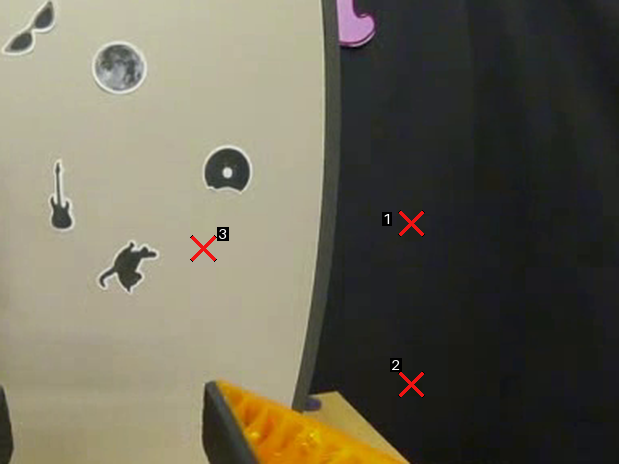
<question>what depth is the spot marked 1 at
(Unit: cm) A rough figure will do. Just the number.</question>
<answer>101</answer>
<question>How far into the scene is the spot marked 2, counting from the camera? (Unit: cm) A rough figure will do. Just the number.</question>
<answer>111</answer>
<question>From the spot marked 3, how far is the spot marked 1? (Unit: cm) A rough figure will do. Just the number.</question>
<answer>74</answer>
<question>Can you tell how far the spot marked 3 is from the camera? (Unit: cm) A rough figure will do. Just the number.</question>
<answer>32</answer>
